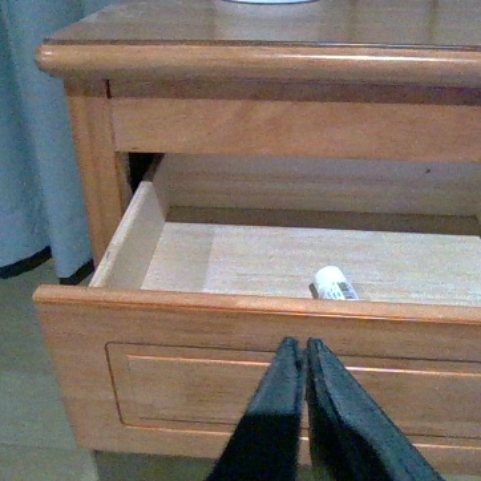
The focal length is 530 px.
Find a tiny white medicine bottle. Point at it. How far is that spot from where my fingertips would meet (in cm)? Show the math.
Where the fingertips would meet: pixel (295, 358), depth ~ 10.2 cm
Tiny white medicine bottle: pixel (332, 283), depth ~ 44.1 cm
Ahead = object depth - fingertip depth = 44.1 - 10.2 = 33.9 cm
Right of the fingertips ~ 6.0 cm
Down from the fingertips ~ 0.9 cm
Total distance = sqrt(ahead**2 + right**2 + down**2) = sqrt(33.9**2 + 6.0**2 + 0.9**2) = 34.4 cm
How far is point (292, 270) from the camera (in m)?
0.500
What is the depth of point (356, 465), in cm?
6.9
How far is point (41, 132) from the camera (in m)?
0.758
